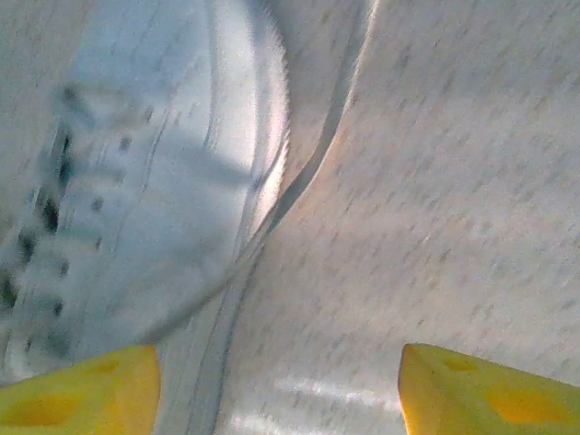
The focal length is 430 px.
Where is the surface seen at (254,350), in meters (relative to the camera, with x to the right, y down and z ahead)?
(-0.019, 0.068, 0.222)

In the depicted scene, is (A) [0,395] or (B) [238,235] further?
(B) [238,235]

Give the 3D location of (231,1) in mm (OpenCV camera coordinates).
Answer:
(-25, -92, 179)

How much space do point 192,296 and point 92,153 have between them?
0.220 feet

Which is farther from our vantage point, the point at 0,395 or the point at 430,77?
the point at 430,77

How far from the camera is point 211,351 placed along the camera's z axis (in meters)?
0.204

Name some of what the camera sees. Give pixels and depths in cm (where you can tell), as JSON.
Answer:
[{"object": "lace", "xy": [352, 82]}, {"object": "shoe", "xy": [139, 181], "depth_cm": 16.0}]

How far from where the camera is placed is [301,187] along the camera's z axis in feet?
0.695

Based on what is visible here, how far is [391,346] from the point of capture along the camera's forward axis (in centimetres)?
20.3

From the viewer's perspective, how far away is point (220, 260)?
183mm

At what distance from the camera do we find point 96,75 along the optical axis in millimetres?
162

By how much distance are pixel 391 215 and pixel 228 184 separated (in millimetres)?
77

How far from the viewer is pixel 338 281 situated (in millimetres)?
209

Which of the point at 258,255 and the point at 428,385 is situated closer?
the point at 428,385

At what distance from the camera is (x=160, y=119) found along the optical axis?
163 millimetres

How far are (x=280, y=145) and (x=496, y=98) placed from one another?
96mm

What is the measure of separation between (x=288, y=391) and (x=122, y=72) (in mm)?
167

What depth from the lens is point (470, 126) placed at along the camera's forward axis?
7.47 inches
